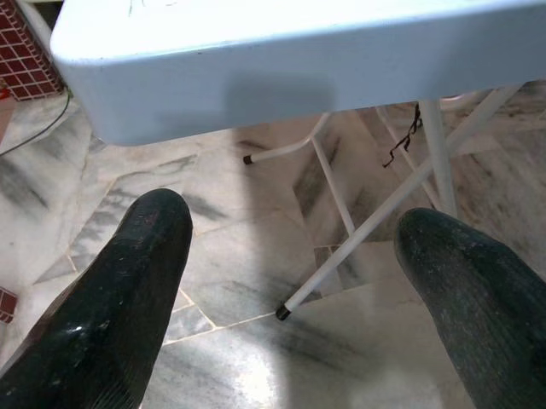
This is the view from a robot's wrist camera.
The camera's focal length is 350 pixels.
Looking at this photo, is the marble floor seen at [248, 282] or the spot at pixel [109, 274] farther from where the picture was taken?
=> marble floor seen at [248, 282]
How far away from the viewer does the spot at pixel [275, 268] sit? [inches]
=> 32.0
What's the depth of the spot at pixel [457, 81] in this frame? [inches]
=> 5.7
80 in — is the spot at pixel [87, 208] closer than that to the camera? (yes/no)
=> Yes.
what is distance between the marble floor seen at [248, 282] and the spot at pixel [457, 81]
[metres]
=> 0.708
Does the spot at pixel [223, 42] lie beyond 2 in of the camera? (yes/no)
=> Yes.
